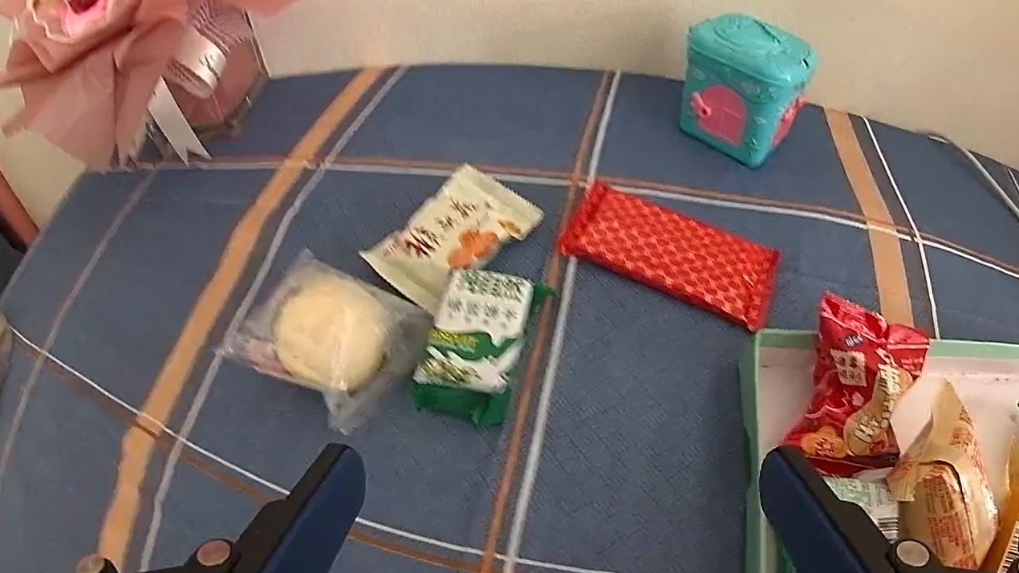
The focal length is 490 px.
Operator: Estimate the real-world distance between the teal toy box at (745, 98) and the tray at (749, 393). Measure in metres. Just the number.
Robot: 0.194
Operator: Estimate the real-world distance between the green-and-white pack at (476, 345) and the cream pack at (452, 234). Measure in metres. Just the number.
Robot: 0.077
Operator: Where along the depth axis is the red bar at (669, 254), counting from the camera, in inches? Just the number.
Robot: 10.4
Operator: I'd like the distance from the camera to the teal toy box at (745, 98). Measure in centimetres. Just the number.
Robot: 28.4
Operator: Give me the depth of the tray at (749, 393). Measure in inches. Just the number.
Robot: 8.3
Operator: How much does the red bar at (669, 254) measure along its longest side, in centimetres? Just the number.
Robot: 12.1
